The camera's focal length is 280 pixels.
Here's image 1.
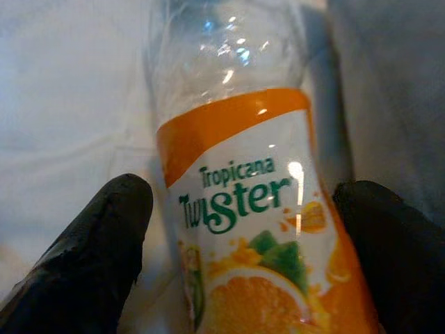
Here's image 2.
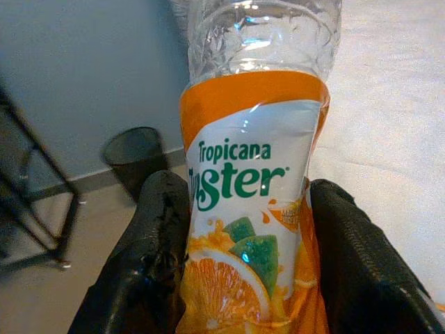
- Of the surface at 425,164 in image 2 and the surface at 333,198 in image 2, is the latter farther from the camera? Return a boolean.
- False
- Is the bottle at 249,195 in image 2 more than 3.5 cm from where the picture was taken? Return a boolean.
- True
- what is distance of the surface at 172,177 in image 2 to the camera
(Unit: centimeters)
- 8.3 cm.
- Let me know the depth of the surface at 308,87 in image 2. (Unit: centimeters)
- 6.9 cm.
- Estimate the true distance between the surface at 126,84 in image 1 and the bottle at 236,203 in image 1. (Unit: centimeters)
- 7.5 cm.
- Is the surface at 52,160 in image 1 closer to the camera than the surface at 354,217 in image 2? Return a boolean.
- False
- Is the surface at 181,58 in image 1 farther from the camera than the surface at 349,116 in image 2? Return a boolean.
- False
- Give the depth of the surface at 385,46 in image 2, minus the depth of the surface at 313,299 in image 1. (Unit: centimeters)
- 45.6 cm.
